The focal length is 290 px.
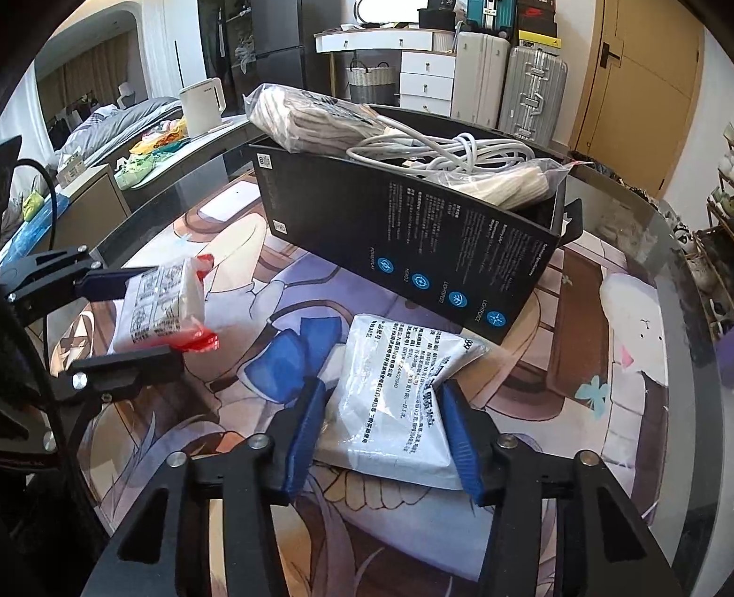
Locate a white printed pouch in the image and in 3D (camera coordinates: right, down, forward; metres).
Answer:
(401, 390), at (0.014, 0.037, 0.112)

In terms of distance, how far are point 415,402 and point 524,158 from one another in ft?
0.537

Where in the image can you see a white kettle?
(201,106)

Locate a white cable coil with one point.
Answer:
(444, 151)

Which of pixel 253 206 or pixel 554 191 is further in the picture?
pixel 253 206

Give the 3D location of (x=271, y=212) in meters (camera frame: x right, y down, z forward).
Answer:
(-0.066, -0.060, 0.185)

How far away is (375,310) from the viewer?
0.159m

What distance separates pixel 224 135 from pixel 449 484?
1089 mm

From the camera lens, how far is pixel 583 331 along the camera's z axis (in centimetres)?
14.4

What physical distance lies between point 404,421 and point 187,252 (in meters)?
0.210

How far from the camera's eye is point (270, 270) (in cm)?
18.2

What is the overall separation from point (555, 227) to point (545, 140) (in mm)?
1812

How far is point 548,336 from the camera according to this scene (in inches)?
5.64

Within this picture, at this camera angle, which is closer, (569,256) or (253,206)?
(569,256)

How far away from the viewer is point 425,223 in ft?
0.393

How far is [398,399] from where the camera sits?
109 millimetres

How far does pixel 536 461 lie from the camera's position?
0.197ft

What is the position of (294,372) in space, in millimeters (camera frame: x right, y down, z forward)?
(-36, 36, 135)

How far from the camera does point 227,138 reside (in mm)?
810

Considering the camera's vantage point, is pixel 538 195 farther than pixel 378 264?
No
